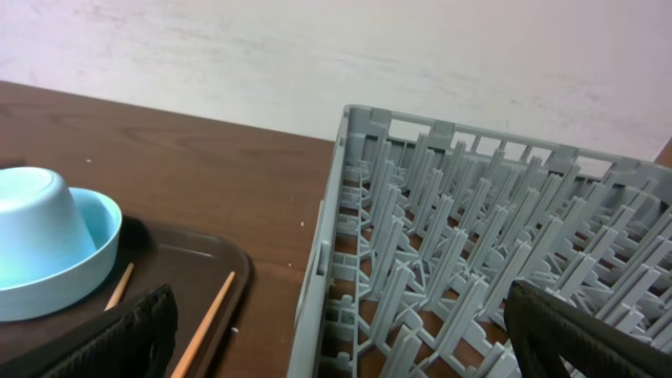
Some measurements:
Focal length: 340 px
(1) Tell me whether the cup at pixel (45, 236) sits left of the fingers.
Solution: Yes
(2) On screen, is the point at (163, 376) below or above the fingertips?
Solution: Below
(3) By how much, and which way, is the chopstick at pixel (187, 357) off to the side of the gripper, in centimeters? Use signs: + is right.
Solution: -10.2
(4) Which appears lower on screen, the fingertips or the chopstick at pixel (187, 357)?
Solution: The chopstick at pixel (187, 357)
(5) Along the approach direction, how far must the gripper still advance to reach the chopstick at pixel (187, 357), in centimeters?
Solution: 9.3
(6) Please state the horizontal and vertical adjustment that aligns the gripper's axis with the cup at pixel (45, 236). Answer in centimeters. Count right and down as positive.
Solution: -20.0, 5.7
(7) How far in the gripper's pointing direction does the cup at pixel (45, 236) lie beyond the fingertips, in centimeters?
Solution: 12.5
